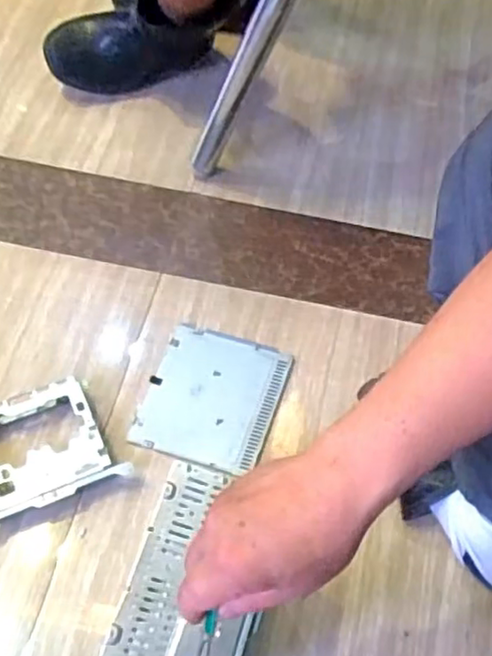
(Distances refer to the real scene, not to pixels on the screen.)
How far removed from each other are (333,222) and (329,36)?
17.13 inches

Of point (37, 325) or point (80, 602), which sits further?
point (37, 325)

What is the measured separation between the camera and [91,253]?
0.954 m

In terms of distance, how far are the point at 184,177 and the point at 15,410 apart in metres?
0.440

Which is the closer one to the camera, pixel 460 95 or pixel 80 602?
pixel 80 602

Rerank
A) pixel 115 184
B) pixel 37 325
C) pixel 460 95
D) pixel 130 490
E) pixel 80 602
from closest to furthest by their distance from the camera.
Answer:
pixel 80 602
pixel 130 490
pixel 37 325
pixel 115 184
pixel 460 95

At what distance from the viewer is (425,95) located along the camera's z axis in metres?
1.158

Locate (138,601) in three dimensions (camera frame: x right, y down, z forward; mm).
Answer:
(-84, 214, 482)

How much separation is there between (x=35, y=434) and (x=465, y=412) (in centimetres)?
58.2

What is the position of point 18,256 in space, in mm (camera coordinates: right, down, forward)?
(-307, -86, 938)

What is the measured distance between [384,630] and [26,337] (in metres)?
0.569

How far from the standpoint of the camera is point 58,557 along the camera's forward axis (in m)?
0.697

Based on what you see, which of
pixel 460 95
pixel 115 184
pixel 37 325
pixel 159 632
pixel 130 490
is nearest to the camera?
pixel 159 632

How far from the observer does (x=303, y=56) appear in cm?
117.1

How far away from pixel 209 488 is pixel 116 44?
29.95 inches

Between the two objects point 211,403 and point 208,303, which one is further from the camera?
point 208,303

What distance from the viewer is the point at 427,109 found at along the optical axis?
1.141m

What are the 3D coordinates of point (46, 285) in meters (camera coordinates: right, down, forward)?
(-0.262, -0.046, 0.907)

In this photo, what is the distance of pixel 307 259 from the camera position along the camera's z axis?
94.6 cm

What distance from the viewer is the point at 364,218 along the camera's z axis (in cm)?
100.2

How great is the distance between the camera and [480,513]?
60.0 cm

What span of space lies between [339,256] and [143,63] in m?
0.426

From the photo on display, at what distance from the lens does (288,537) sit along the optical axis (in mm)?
329
